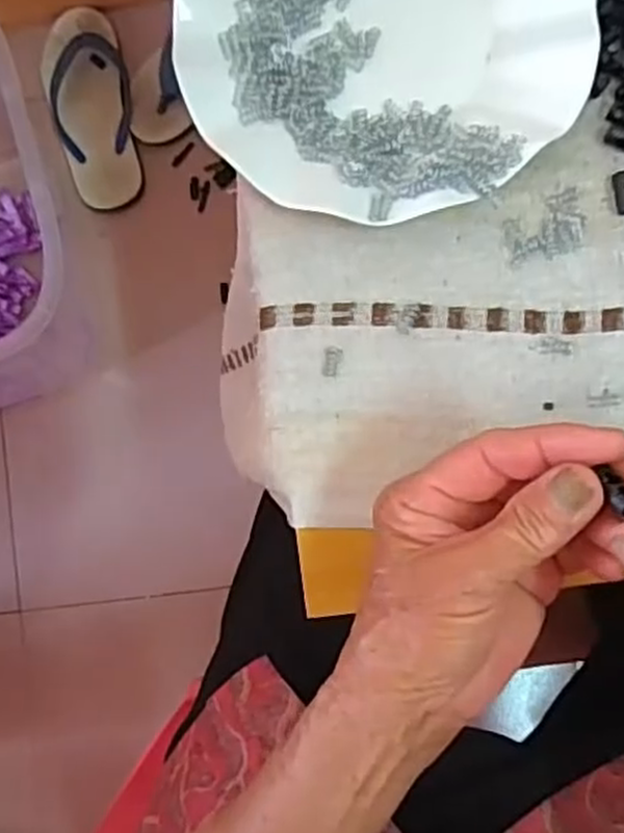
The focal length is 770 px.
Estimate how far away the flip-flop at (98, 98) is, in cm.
89.7
